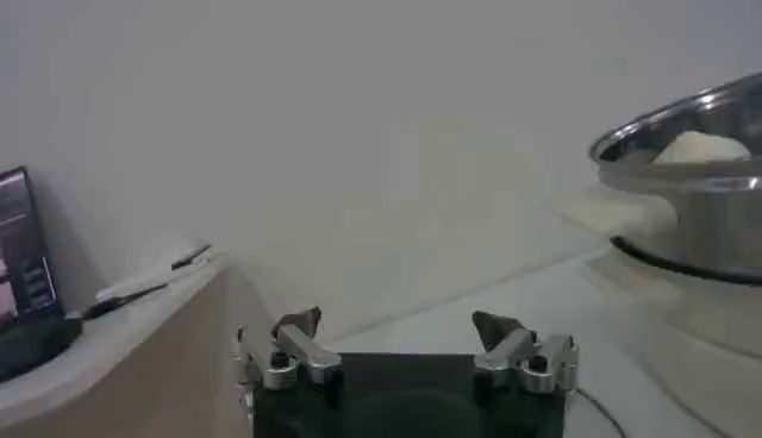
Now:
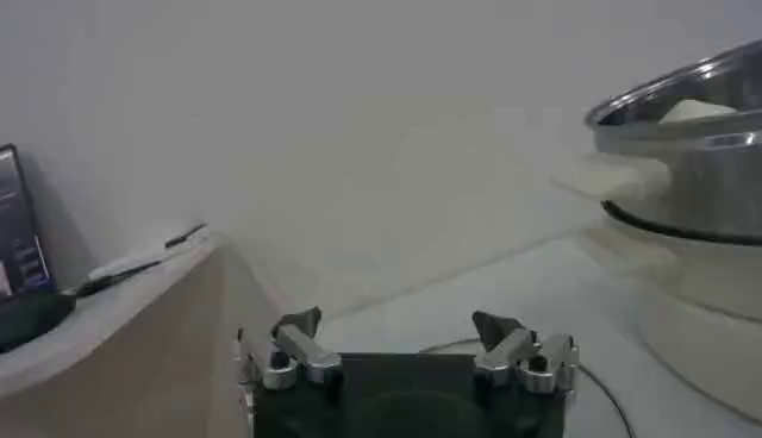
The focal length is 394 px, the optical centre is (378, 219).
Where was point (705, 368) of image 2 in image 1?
[714, 403]
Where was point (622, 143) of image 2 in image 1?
[625, 179]
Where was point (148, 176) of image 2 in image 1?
[155, 198]
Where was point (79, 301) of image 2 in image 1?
[85, 325]
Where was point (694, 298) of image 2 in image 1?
[701, 333]
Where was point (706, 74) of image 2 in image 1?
[707, 105]
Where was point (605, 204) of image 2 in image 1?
[611, 239]
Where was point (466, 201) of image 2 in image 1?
[470, 223]
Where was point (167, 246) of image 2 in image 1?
[173, 268]
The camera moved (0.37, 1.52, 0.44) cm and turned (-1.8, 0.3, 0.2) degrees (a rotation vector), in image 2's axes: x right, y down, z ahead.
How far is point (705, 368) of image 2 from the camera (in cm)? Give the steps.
Same point in image 1: (714, 403)
Lens distortion: small
With the camera's turn undone = (714, 403) rotated by (1.8, -0.3, -0.2) degrees = (706, 386)
Shift in y = 386 - 368 = 18 px
Pixels from centre = 386 - 219 = 167 px
Depth = (focal length · move down - pixels from centre · move ahead) / shift = (394 · 1.52 - 167 · 0.44) / 18 = (598.88 - 73.48) / 18 = 525.4 / 18 = 29.2 cm
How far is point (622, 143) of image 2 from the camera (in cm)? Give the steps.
Same point in image 1: (625, 179)
Lens distortion: small
With the camera's turn undone = (625, 179) rotated by (1.8, -0.3, -0.2) degrees = (623, 166)
Shift in y = 166 - 143 = 23 px
Pixels from centre = 166 - 219 = -53 px
Depth = (focal length · move down - pixels from centre · move ahead) / shift = (394 · 1.52 - (-53) · 0.44) / 23 = (598.88 - (-23.32)) / 23 = 622.2 / 23 = 27.1 cm
